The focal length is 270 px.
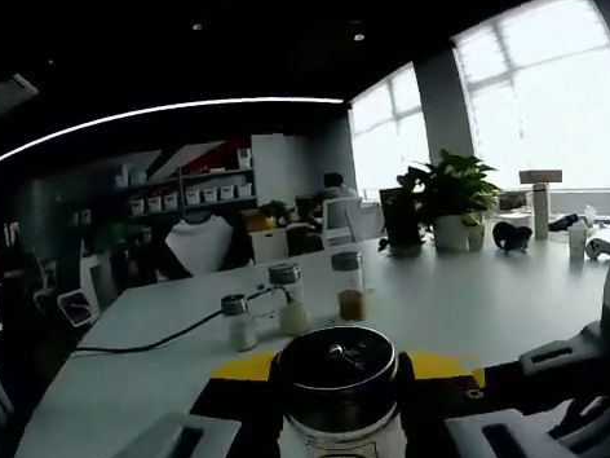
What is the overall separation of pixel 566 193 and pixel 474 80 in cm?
142.3

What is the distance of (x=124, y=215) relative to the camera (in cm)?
338.8

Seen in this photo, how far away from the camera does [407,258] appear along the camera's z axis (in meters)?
0.864

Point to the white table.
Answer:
(128,379)

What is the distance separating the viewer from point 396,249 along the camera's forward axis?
103.8 centimetres

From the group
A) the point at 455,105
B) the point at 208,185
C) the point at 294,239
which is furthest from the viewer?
the point at 208,185

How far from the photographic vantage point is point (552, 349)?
0.091 metres

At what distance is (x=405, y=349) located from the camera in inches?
13.25

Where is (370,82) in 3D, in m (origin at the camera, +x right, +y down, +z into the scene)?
(0.866, -2.104, 3.395)

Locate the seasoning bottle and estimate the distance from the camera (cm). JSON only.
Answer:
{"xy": [337, 425], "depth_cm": 7.5}

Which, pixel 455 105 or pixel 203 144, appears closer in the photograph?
pixel 455 105

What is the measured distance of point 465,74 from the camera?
2087 mm

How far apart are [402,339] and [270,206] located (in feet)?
10.074

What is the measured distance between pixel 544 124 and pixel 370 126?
263.3 centimetres

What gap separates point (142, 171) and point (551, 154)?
5922mm

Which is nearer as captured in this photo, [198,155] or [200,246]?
[200,246]

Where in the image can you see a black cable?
(167, 340)

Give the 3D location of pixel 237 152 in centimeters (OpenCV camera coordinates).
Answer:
(-132.5, -145.8, 496.1)

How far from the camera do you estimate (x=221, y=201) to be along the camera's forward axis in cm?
479.6

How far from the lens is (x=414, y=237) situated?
1.049 meters
